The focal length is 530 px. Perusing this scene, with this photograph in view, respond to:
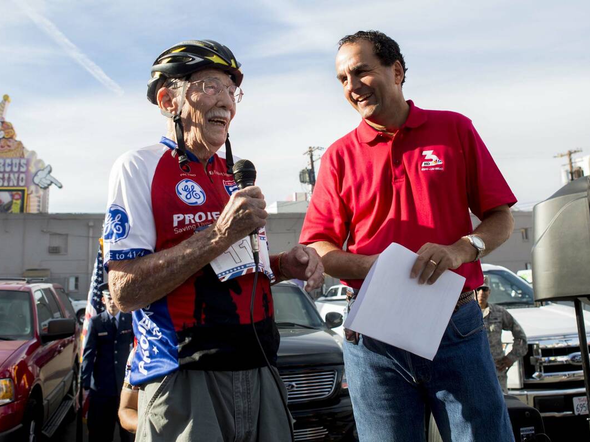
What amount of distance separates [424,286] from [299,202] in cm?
4499

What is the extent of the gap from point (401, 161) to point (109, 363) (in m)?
4.82

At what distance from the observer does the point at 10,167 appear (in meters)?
44.2

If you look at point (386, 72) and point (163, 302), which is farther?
point (386, 72)

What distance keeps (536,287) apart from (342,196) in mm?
1660

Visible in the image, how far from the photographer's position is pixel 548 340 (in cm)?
610

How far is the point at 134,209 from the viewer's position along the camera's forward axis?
1734 millimetres

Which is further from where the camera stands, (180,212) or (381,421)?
(381,421)

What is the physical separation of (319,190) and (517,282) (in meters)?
6.44

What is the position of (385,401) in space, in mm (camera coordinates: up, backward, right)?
(-734, -2136, 367)

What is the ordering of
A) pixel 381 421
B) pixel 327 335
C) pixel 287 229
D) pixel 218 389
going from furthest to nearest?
pixel 287 229 > pixel 327 335 > pixel 381 421 > pixel 218 389

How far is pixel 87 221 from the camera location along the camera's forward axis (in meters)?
36.4

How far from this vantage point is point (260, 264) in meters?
1.93

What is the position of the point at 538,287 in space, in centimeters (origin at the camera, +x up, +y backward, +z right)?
(-42, -331, 154)

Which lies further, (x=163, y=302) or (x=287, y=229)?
(x=287, y=229)

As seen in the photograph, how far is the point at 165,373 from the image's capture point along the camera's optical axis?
1.70 metres

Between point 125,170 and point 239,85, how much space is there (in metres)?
0.69

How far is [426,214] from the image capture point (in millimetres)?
2204

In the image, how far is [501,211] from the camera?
7.36 feet

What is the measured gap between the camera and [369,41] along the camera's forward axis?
239cm

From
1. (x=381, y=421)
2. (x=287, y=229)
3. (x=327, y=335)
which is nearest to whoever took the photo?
(x=381, y=421)

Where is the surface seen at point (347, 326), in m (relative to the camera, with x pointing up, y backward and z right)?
(-0.42, -2.08, 0.21)

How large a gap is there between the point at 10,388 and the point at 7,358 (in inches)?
12.7
